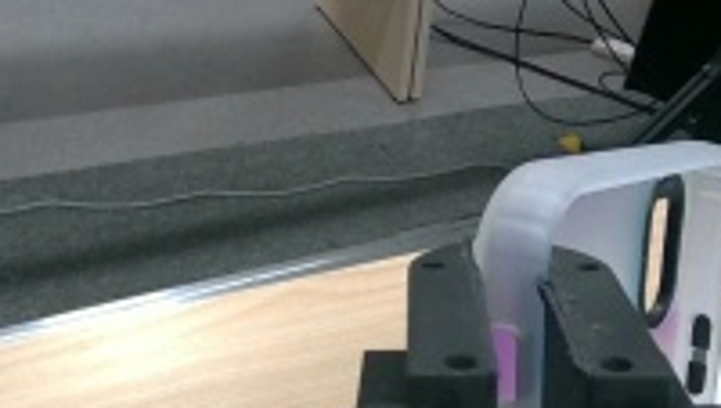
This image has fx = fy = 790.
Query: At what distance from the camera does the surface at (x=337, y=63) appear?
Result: 6.6 ft.
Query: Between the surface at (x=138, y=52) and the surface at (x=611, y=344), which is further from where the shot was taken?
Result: The surface at (x=138, y=52).
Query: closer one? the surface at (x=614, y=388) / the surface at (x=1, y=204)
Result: The surface at (x=614, y=388).
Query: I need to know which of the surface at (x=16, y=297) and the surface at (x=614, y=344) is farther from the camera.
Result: The surface at (x=16, y=297).
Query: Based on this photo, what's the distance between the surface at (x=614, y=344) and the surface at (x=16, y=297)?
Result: 4.5 ft.
